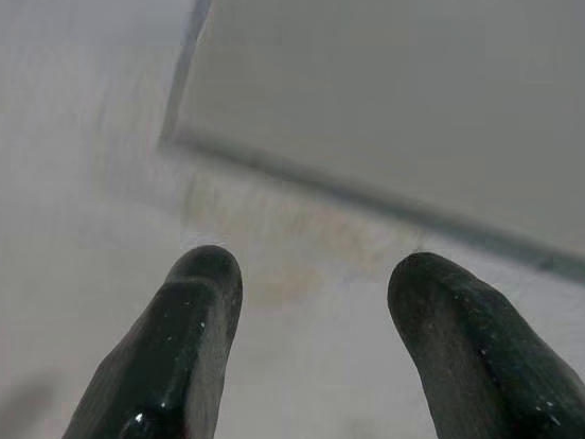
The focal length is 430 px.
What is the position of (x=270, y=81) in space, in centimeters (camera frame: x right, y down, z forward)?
(-0.6, -3.9, 12.2)

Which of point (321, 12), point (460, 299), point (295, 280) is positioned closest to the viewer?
point (460, 299)

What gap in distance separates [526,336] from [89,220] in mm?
125

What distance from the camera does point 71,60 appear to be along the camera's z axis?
0.115 meters

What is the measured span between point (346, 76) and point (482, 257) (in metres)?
0.085

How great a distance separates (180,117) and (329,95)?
0.141ft

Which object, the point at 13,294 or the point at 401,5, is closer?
the point at 401,5

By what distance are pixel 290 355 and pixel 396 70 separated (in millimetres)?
114

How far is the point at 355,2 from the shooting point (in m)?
0.114

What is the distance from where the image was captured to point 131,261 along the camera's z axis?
0.147 meters

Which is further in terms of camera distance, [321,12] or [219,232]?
[219,232]

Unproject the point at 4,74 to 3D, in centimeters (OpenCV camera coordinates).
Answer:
(-7.7, -3.9, 11.5)

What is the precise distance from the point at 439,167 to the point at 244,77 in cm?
6.7

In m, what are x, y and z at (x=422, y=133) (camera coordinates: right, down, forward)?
(0.039, -0.026, 0.133)

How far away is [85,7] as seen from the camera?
0.109 meters

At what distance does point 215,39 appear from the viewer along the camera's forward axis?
0.116m

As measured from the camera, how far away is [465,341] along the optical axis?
2.69 inches

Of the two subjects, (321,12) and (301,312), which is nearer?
(321,12)

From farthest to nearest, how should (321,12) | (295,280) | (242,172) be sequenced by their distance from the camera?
(295,280) > (242,172) > (321,12)

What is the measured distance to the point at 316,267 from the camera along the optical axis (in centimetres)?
15.6

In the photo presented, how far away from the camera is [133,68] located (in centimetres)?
11.8

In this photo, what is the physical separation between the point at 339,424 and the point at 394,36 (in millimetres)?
166

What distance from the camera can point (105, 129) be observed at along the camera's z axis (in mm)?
125
